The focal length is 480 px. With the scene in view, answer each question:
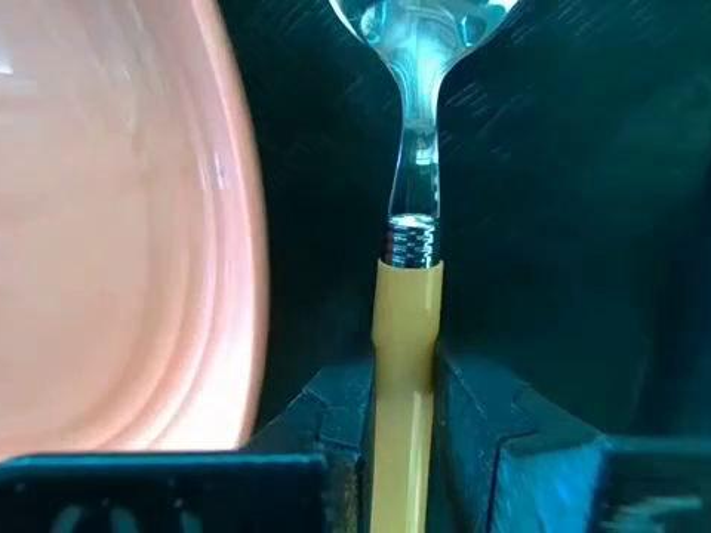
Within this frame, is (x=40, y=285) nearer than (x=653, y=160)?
No

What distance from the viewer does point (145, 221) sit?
117 mm

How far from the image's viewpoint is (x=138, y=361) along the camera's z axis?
0.436ft

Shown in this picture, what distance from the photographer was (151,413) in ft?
0.45

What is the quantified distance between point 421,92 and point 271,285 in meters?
0.06

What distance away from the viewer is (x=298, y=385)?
128 mm

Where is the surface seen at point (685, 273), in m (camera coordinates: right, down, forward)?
(0.069, 0.001, 0.100)

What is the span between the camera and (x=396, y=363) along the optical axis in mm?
97

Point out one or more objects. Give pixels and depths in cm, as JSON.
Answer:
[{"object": "spoon", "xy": [408, 282], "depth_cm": 9.5}]

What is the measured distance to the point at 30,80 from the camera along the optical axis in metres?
0.11

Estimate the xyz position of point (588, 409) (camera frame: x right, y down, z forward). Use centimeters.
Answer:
(5.6, 3.4, 11.5)

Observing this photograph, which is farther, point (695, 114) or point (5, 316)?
point (5, 316)

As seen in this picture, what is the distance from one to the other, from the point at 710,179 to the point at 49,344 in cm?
16.8

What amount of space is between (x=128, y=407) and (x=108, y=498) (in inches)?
4.57

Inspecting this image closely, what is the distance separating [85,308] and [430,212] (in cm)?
9.8

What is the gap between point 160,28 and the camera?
10.0 centimetres

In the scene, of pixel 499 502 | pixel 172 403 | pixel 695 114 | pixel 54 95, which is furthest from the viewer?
pixel 172 403

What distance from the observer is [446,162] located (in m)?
0.10
